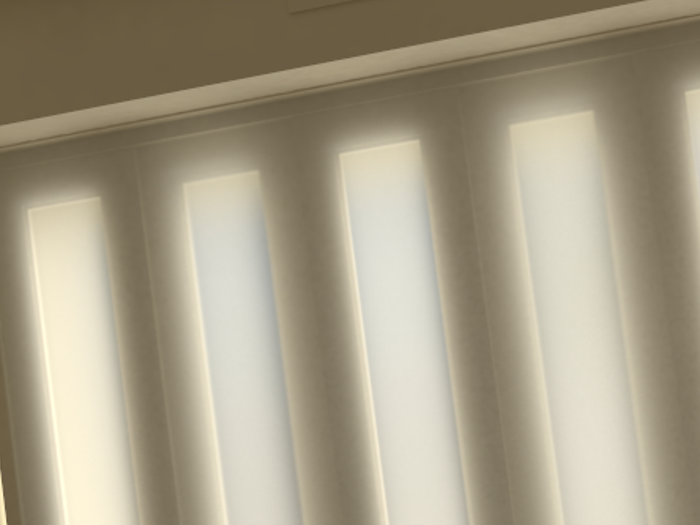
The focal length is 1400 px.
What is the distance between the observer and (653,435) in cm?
410

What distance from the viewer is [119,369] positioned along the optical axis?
469cm

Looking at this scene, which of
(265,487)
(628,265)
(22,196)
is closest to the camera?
(628,265)

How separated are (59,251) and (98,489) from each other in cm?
80

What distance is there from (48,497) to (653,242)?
216cm

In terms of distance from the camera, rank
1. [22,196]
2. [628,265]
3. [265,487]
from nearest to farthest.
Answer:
[628,265] → [265,487] → [22,196]

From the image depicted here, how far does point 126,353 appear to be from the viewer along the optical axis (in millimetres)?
4685

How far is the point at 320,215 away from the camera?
4.51 meters

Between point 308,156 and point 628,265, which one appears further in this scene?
point 308,156

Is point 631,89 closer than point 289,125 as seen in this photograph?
Yes

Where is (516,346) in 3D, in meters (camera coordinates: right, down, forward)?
(0.51, 0.25, 4.26)

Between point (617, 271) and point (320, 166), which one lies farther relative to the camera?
point (320, 166)

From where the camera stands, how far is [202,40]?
4377 millimetres

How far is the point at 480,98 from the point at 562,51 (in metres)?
0.29

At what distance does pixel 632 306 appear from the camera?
4.15 metres

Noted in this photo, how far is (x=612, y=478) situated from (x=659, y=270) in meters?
0.64

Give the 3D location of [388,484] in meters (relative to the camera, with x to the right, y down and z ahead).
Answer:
(0.12, 0.69, 4.36)

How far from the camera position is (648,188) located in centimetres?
417

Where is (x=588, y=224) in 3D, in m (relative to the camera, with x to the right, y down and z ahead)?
(0.72, -0.12, 4.22)

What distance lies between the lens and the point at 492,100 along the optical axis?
14.3ft

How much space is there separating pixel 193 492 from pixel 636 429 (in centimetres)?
146

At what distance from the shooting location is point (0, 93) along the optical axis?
15.0 ft

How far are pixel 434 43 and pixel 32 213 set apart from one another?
154 centimetres
